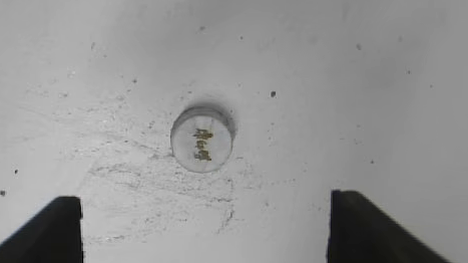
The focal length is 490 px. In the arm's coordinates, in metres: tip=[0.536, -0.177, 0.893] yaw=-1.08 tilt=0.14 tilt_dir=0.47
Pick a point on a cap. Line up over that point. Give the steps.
Cap: at (202, 137)
Spot straight below the gripper: (204, 121)
Gap right in the picture ~ -0.001 m
Gap up in the picture ~ -0.008 m
Picture right, in the arm's axes = (cos(yaw), sin(yaw)) = (cos(-1.08), sin(-1.08)) = (0.471, -0.882)
Picture up, in the arm's axes = (-sin(yaw), cos(yaw)) = (0.882, 0.471)
Move = gap right * picture right + gap up * picture up = -0.001 * (0.471, -0.882) + (-0.008) * (0.882, 0.471) = (-0.008, -0.003) m
Goal = tip + move = (0.536, -0.177) + (-0.008, -0.003) = (0.528, -0.180) m
Distance to move = sqrt((-0.008)**2 + (-0.003)**2) = 0.009 m
Lined up already (within 0.02 m)? 0.009 < 0.02, so yes
